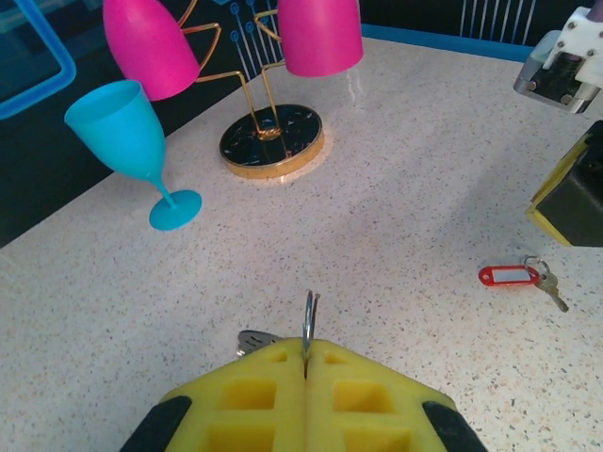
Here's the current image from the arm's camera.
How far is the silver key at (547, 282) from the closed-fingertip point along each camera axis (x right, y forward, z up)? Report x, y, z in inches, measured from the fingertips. 8.6, 9.1, -0.7
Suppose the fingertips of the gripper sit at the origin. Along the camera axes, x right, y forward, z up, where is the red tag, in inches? 7.4, 9.6, -0.5
